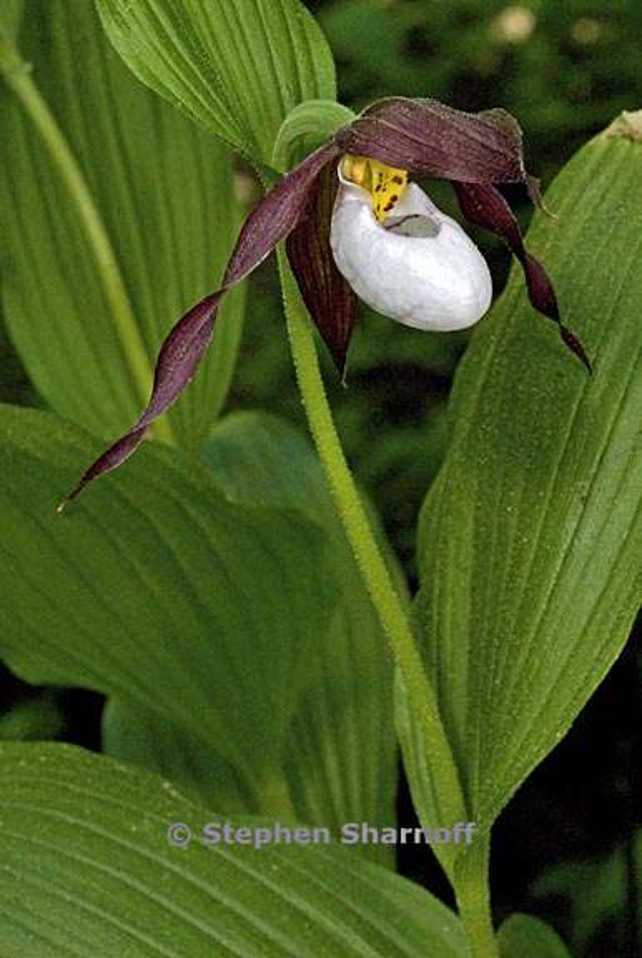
Prompt: What distance separates the surface at (597, 533) from the camera?
A: 35.5 cm
B: 21.0 cm
C: 60.1 cm
Response: A

Prompt: Give me the depth of the green plant stem at (368, 548).
A: 16.8 cm
B: 3.9 cm
C: 35.0 cm
D: 8.1 cm
Response: C

Prompt: Work out how far the twisted purple petal at (203, 313) is from the camera's viewpoint.
A: 9.1 cm
B: 60.2 cm
C: 32.1 cm
D: 17.1 cm
Response: C

Prompt: What's the camera depth reading for the white slipper-shaped pouch at (409, 260)?
A: 21.4 cm
B: 32.0 cm
Response: B

Prompt: Tell me the distance between the camera and the surface at (313, 228).
A: 34.2 cm
B: 49.5 cm
Response: A

Prompt: What's the camera depth reading for the surface at (195, 29)?
A: 19.7 cm
B: 35.2 cm
C: 11.0 cm
Response: B

